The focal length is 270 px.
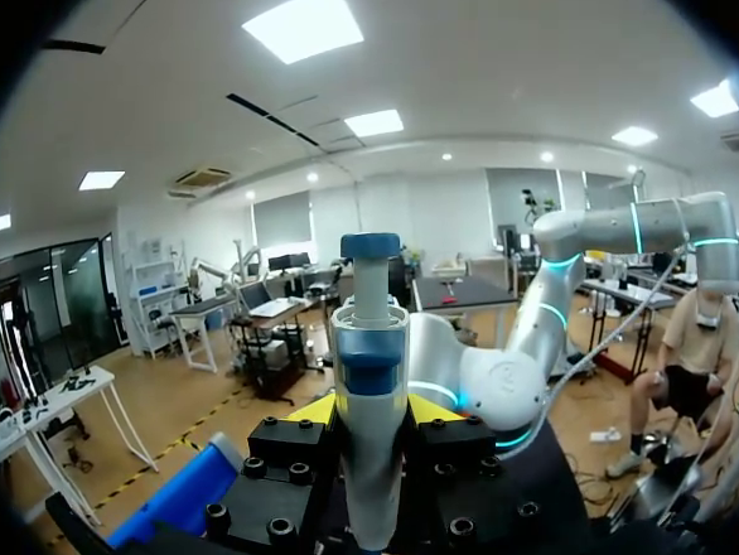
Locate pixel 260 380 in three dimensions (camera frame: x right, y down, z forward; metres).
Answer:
(-1.023, 0.947, 2.222)

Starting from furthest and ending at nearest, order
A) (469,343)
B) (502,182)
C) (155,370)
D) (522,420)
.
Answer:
(502,182) > (155,370) > (469,343) > (522,420)

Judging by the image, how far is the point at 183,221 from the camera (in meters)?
4.168

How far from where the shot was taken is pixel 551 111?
81.76 inches

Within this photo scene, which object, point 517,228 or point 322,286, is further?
point 517,228

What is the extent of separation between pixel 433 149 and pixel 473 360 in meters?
3.910

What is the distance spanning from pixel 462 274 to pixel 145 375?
14.526ft

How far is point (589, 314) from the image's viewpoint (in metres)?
2.916

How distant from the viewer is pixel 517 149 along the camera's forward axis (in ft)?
11.010

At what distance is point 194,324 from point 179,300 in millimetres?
625

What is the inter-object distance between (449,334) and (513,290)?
478.6 cm

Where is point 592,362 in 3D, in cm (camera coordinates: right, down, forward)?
(193.2, 69.6, 163.2)

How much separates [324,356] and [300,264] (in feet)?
12.987

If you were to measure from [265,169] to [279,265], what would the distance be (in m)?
2.509

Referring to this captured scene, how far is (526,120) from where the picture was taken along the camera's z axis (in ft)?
8.048

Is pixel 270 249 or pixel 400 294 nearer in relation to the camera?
pixel 400 294

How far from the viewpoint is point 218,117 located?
1.891 m

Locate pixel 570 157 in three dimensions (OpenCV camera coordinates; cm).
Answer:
(339.7, -212.8, 326.1)

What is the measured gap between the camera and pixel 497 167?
14.841 ft

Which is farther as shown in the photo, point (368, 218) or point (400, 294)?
point (368, 218)

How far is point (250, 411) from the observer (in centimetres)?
186.4

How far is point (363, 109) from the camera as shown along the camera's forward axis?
2393mm

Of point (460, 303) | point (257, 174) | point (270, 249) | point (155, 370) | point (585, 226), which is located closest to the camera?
point (585, 226)
